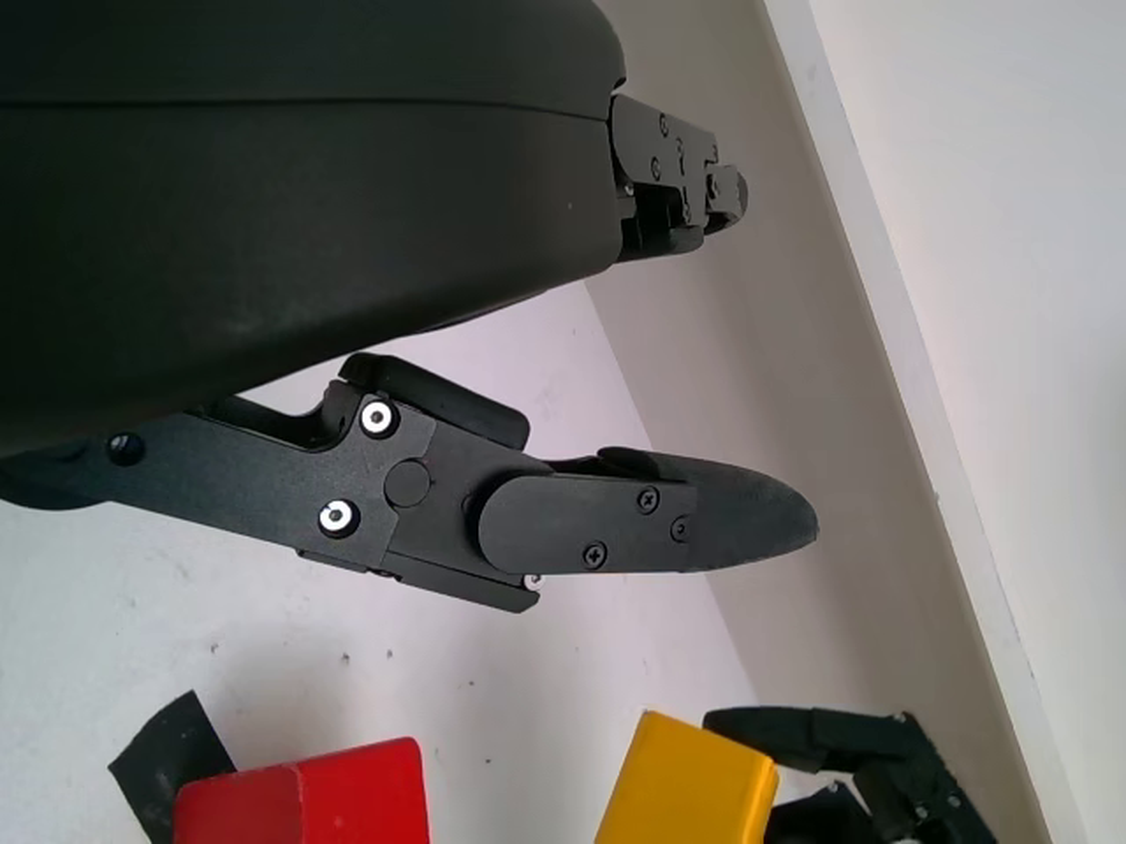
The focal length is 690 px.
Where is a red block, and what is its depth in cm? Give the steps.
Position in the image: (361, 795)
Endpoints: (180, 791), (423, 791)
Span in the image = 423 - 180 = 243 px
True span ≈ 6.5 cm
Distance = focal length * true span / span in the image = 690 * 6.5 / 243 = 18.5 cm
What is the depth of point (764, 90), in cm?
47.4
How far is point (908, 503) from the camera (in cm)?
53.7
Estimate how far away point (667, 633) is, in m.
0.525
